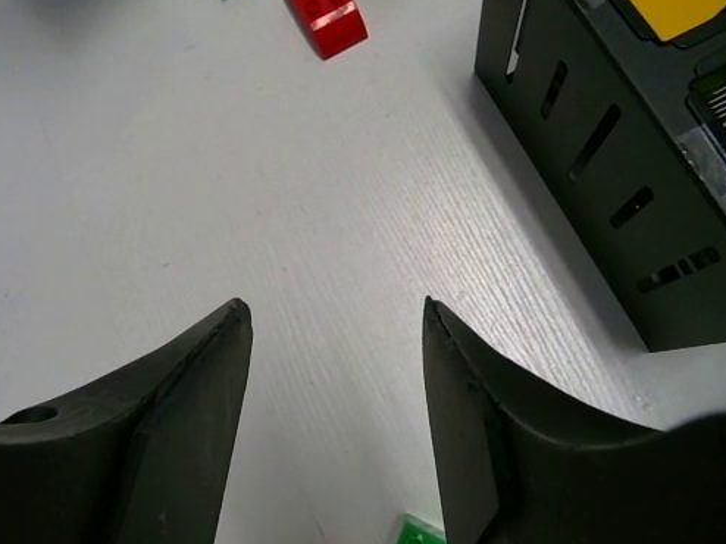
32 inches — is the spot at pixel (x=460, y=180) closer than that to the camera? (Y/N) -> Y.
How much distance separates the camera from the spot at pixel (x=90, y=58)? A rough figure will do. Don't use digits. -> Fifteen inches.
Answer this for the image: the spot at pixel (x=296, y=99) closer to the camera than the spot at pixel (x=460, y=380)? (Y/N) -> N.
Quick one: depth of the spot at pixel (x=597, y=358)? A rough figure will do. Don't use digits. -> Twelve inches.
